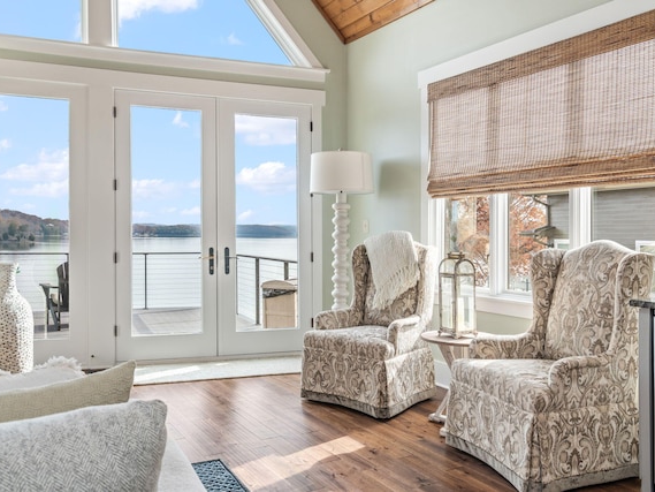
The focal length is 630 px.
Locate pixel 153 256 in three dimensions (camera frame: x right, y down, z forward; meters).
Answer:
(-1.44, 0.09, 5.20)

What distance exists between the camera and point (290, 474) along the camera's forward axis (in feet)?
9.43

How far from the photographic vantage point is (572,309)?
312 cm

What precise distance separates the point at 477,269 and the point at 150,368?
2685mm

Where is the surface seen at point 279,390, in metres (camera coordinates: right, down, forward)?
(-0.34, 1.01, 4.44)

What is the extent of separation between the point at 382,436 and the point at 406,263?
120cm

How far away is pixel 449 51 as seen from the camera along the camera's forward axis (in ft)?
14.8

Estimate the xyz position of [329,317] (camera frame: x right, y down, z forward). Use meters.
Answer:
(0.02, 0.49, 4.30)

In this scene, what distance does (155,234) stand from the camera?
5209 mm

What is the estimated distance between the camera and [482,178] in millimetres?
4143

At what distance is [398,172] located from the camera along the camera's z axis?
5.07 meters

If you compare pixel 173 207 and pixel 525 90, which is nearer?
pixel 525 90

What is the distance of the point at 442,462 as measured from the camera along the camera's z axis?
9.91ft

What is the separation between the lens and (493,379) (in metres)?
2.91

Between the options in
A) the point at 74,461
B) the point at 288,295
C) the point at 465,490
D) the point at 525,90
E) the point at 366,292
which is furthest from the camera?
the point at 288,295

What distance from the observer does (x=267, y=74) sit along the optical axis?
5.52m

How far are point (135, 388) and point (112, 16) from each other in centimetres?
294

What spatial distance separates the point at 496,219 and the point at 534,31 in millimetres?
1194

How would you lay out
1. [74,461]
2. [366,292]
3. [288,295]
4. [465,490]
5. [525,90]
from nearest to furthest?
[74,461], [465,490], [525,90], [366,292], [288,295]

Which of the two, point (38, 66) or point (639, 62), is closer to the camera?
point (639, 62)

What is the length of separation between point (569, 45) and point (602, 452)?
2.16m

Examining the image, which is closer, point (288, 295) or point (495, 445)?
point (495, 445)

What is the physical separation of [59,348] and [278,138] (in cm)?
251
